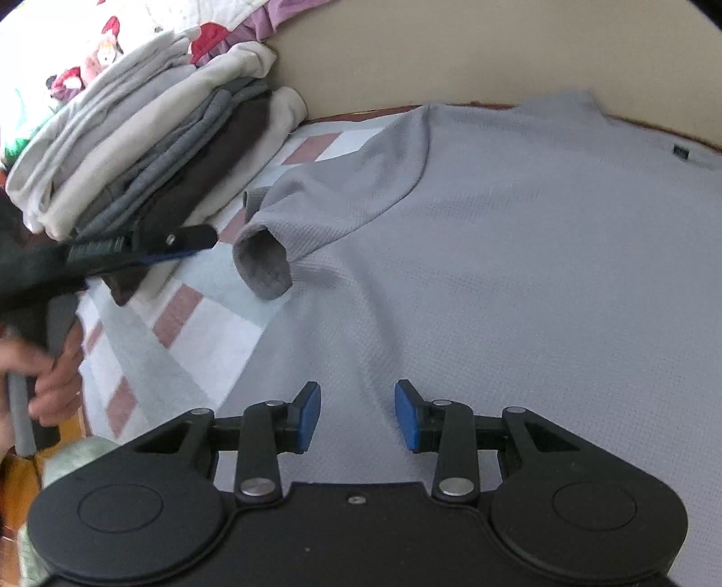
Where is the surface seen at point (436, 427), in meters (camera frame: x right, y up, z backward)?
(0.024, -0.032, -0.093)

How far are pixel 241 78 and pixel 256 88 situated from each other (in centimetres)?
3.0

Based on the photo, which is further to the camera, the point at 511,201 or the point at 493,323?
the point at 511,201

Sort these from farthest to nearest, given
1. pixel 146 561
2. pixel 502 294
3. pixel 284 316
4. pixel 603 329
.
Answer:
pixel 284 316
pixel 502 294
pixel 603 329
pixel 146 561

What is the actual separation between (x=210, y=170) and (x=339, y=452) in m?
0.38

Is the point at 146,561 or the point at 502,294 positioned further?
the point at 502,294

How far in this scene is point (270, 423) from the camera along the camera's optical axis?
8.5 centimetres

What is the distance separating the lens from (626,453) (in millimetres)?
108

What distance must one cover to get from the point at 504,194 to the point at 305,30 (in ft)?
1.13

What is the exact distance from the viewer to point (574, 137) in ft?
0.74

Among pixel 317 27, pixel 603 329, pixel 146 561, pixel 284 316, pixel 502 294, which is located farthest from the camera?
pixel 317 27

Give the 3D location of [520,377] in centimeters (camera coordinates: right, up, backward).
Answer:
(8.3, -3.1, -15.4)

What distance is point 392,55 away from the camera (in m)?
0.31

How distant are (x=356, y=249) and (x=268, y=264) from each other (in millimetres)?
77

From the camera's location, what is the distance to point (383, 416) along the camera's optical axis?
16.8 centimetres

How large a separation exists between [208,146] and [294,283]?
26.4 centimetres

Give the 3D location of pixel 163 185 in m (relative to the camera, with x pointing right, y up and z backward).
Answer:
(-0.233, 0.159, -0.343)

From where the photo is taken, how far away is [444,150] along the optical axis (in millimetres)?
285

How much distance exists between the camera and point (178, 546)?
0.126 ft

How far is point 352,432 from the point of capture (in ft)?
0.55

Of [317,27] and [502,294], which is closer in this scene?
[502,294]

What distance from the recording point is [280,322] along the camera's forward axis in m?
0.24

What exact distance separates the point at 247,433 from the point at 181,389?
0.800ft
